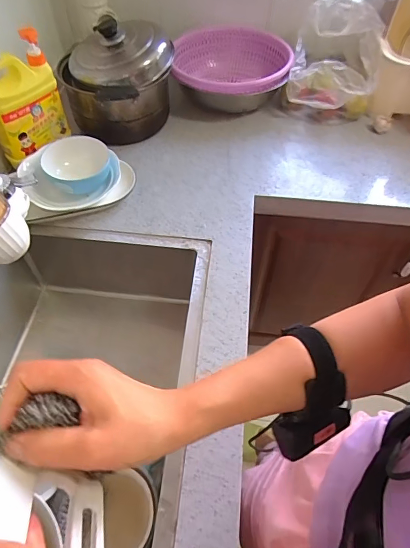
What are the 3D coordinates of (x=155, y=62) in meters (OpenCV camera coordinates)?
(-0.103, -0.442, 0.801)

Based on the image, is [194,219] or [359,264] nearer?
[194,219]

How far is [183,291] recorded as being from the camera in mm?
816

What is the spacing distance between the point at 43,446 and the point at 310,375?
0.665 ft

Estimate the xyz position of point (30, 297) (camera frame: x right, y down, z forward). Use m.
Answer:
(-0.369, 0.049, 0.836)

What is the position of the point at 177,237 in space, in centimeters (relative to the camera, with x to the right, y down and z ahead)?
(-5.2, -6.9, 73.6)

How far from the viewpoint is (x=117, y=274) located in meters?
0.789

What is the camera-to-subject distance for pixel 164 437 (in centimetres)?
28.0

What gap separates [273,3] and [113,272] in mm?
888

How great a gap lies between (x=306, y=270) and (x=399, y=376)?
2.426 feet

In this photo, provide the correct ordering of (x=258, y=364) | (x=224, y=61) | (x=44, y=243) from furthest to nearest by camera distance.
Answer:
(x=224, y=61), (x=44, y=243), (x=258, y=364)

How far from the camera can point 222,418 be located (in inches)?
11.83

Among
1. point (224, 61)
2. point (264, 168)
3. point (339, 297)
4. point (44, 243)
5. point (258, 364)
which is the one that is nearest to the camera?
point (258, 364)

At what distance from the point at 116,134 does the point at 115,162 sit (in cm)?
12.2

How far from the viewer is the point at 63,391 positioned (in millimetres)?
282

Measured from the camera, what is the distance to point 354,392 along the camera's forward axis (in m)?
0.349

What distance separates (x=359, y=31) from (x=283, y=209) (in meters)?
0.504

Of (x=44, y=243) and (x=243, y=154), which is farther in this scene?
(x=243, y=154)

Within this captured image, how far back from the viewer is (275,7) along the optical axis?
108.5 cm

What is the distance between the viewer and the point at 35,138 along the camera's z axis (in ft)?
2.567

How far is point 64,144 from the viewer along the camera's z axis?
2.523 ft

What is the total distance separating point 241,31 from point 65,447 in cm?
108.7

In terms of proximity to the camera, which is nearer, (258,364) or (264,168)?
(258,364)
